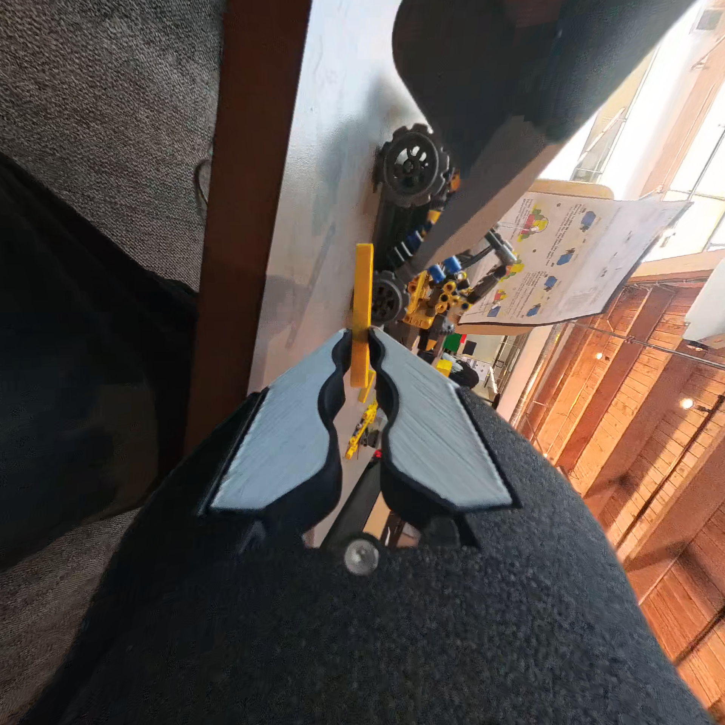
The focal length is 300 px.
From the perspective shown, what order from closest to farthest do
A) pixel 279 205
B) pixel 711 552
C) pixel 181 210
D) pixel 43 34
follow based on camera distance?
pixel 279 205, pixel 43 34, pixel 181 210, pixel 711 552

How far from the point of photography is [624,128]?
14.441 feet

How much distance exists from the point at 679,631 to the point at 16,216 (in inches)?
177.64

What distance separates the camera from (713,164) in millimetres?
3957

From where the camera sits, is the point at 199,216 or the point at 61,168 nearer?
the point at 61,168

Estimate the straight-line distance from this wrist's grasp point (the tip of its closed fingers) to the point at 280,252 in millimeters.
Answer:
54

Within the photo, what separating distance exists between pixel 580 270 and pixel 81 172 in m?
1.05

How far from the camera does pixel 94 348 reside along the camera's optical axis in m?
0.14

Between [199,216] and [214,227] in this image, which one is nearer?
[214,227]

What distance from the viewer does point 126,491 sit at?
0.18 m

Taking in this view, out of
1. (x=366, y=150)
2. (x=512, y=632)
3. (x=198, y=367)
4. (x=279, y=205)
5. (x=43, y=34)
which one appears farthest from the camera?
(x=43, y=34)

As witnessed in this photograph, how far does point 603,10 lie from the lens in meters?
0.06

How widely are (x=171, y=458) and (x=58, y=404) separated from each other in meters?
0.08

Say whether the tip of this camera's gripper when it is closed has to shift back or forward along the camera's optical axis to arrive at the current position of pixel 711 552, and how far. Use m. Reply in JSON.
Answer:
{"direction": "forward", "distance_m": 2.503}

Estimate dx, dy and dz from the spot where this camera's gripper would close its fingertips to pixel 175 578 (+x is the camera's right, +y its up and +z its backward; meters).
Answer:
(-0.032, -0.051, 0.101)

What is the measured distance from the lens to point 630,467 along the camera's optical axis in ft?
13.19

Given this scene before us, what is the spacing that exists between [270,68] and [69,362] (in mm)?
143

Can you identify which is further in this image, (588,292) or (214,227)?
(588,292)

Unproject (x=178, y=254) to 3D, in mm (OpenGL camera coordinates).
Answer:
(-525, 308, -867)

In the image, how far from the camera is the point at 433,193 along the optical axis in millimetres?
169

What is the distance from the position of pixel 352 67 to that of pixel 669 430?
5.12m

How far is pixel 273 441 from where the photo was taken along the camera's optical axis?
0.257ft

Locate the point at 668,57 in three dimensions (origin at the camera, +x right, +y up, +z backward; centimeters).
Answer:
(417.1, 415.1, -414.6)

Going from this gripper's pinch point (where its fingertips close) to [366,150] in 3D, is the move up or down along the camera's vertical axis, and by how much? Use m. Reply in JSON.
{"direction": "up", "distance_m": 0.095}

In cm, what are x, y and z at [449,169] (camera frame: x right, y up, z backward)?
(5.1, 11.4, -17.9)

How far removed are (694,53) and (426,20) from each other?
7.10m

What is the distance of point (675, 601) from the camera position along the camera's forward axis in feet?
9.15
